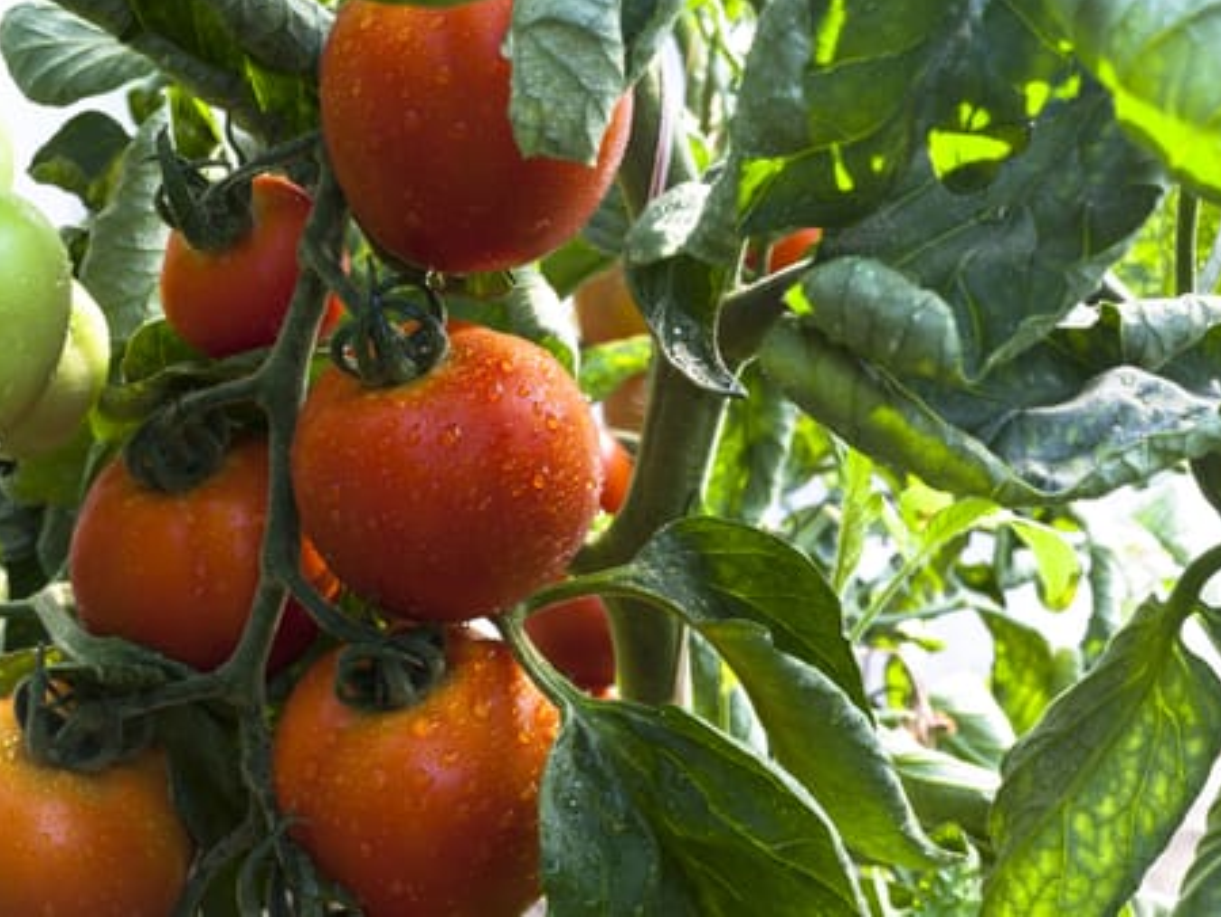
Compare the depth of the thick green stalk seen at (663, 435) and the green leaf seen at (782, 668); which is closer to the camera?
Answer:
the green leaf
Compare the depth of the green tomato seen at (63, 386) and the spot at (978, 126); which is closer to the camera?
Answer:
the spot at (978, 126)
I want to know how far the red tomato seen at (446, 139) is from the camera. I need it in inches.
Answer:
21.8in
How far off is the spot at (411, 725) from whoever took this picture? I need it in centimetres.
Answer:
60.3cm
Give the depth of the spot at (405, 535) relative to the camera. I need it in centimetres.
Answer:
57.6cm
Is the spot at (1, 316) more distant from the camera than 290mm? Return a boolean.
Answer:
true
